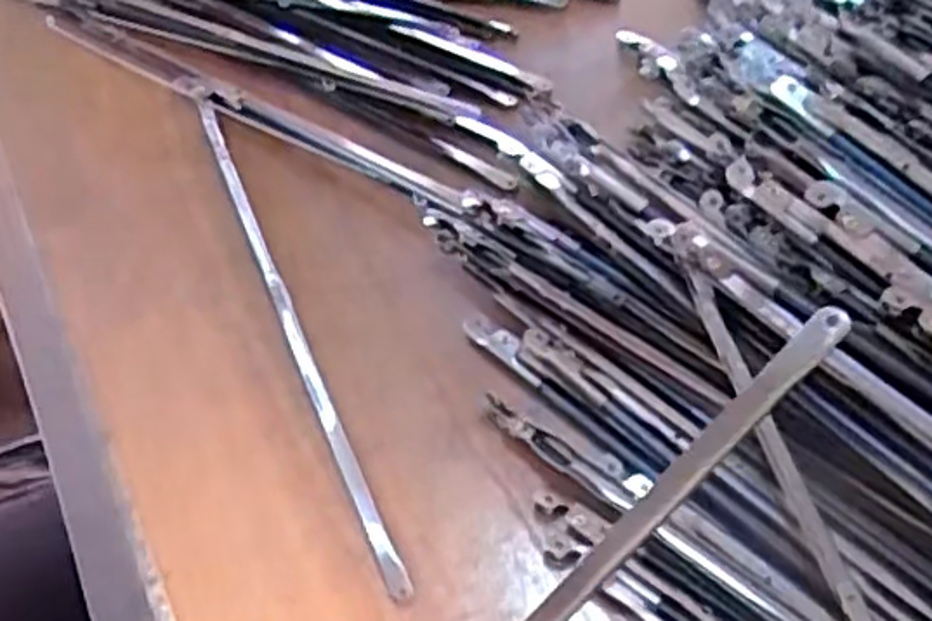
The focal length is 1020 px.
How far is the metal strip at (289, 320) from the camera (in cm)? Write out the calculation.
Edges: (197, 101), (406, 601)
True size ≈ 14.7 cm
Apparent size = sqrt((406 - 197)^2 + (601 - 101)^2) = 542 px
Distance from the camera = focal length * true size / apparent size = 1020 * 14.7 / 542 = 27.7 cm
